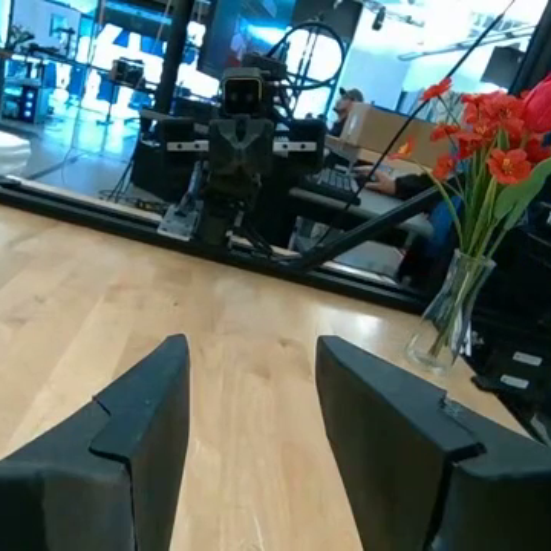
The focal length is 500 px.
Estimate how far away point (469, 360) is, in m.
0.665
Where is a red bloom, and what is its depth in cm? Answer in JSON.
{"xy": [511, 167], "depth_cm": 43.4}
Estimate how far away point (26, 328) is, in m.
0.442
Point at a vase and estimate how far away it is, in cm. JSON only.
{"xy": [440, 337], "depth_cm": 58.5}
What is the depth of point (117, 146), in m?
4.629
